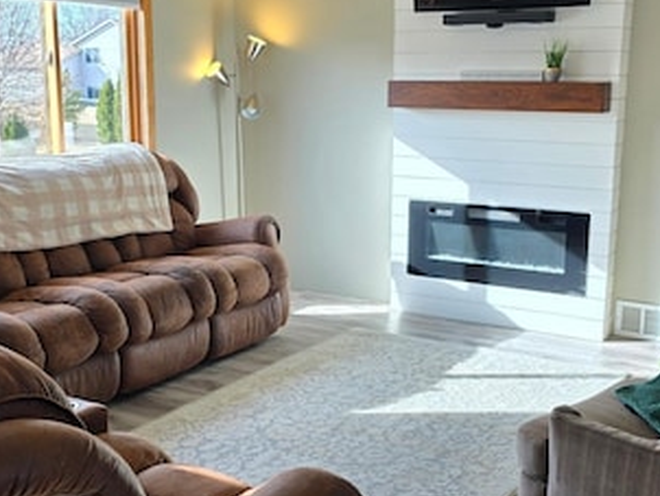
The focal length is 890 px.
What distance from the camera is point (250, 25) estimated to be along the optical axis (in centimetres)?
612

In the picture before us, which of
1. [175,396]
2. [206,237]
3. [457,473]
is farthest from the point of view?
[206,237]

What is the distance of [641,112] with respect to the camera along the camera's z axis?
15.8 feet

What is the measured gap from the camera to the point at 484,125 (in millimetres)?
5132

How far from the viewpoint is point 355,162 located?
5.82 m

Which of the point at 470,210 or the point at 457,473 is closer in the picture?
the point at 457,473

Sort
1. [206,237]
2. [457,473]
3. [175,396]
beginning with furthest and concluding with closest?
[206,237] → [175,396] → [457,473]

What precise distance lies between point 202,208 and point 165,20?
1.23 meters

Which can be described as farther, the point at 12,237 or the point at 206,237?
the point at 206,237

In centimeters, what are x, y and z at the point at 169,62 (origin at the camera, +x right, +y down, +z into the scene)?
(-102, -118, 572)

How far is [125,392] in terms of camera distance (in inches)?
158

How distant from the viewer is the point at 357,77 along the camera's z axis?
5.72 meters

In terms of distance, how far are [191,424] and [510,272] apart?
2.30 meters

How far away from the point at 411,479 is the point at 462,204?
243 centimetres

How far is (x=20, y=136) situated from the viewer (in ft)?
16.4

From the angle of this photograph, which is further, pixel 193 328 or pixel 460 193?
pixel 460 193

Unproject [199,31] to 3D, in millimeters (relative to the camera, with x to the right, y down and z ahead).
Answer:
(-856, -1423, 5918)

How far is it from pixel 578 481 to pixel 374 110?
366cm

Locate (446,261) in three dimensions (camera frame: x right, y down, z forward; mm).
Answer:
(712, 81, 5421)

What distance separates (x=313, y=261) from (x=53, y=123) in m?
1.94

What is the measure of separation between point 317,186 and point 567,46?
192 cm

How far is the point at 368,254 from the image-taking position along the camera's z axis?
5880 millimetres

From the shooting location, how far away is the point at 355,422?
3711mm
